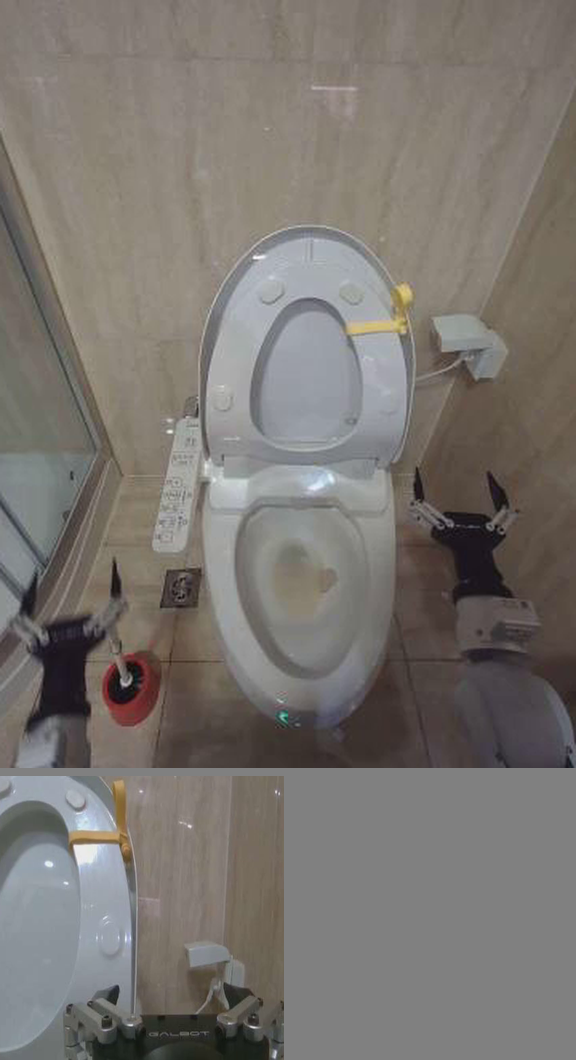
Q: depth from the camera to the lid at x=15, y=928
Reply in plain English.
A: The estimated depth of the lid at x=15, y=928 from the camera is 15.6 in.
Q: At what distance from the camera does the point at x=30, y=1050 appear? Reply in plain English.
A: The camera sees the point at x=30, y=1050 at a depth of 12.1 in.
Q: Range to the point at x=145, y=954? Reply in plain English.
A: The point at x=145, y=954 lies at roughly 26.7 in from the camera.
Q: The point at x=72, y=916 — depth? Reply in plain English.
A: Seen from the camera, the point at x=72, y=916 lies at a depth of 15.7 in.
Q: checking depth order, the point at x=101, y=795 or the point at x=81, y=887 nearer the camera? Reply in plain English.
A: Out of the point at x=101, y=795 and the point at x=81, y=887, closest to the camera is the point at x=81, y=887.
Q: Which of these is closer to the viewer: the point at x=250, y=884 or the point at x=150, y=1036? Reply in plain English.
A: Measured from the camera, the closer of the point at x=250, y=884 and the point at x=150, y=1036 is the point at x=150, y=1036.
